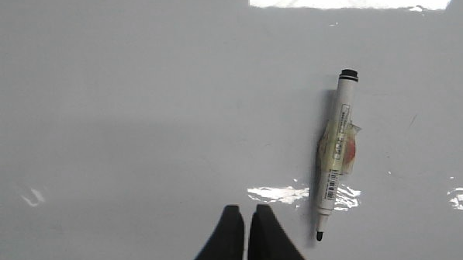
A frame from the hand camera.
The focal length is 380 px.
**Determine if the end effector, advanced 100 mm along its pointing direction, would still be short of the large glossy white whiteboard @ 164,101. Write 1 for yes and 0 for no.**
1

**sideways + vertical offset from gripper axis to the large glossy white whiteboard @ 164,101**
Left: 6.8 cm, then down: 2.3 cm

